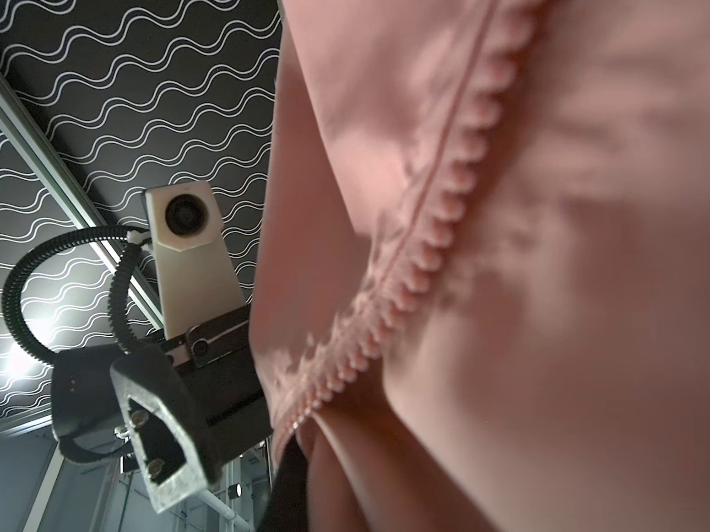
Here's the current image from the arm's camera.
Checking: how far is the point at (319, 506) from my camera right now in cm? The estimated depth of the point at (319, 506) from the camera is 6.3 cm.
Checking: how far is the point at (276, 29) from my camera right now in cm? The estimated depth of the point at (276, 29) from the camera is 42.5 cm.
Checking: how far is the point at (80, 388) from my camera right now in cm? The estimated depth of the point at (80, 388) from the camera is 18.3 cm.
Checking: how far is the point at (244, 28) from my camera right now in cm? The estimated depth of the point at (244, 28) from the camera is 40.9 cm.
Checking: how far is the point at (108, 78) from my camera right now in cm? The estimated depth of the point at (108, 78) from the camera is 37.9 cm.
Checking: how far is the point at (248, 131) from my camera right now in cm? The estimated depth of the point at (248, 131) from the camera is 48.6 cm.
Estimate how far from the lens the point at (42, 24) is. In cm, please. The range from the camera to the point at (42, 24) is 32.7 cm.
